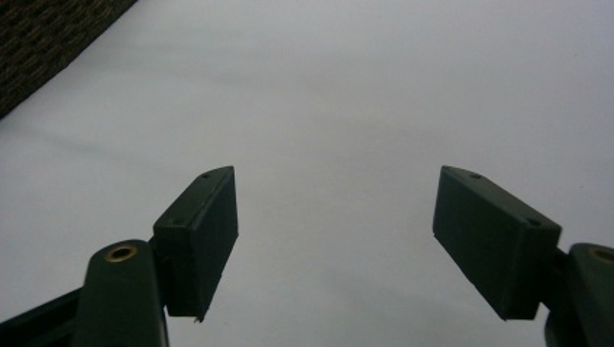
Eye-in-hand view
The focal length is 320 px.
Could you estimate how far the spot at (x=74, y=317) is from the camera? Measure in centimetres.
6.0 cm.

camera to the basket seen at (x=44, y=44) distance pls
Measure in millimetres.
344 mm.

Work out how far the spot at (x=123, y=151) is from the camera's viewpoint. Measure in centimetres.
26.2 cm.

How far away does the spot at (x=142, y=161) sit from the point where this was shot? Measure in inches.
9.8 in.

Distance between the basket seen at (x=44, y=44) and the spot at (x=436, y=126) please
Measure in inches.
16.3 in.

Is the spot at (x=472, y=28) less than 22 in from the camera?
Yes.

